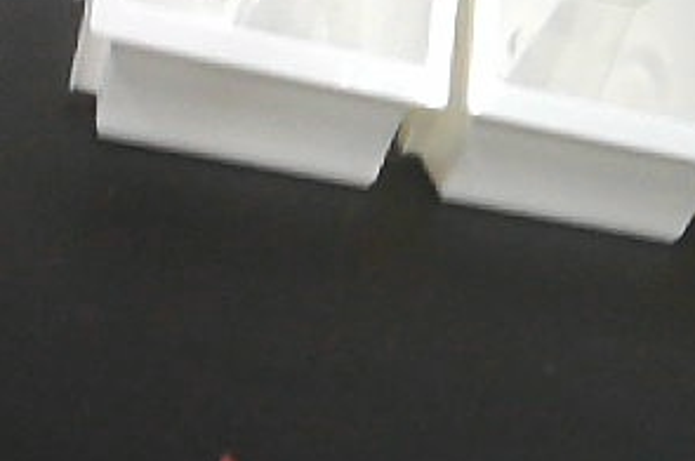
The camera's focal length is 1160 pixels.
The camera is 0.214 m above the table.
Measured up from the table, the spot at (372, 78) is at 0.059 m.
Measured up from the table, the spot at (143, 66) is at 0.039 m.
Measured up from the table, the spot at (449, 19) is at 0.085 m.
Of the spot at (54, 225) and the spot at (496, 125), the spot at (54, 225) is lower.
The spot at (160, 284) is 0.000 m above the table.
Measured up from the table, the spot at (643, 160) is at 0.044 m.
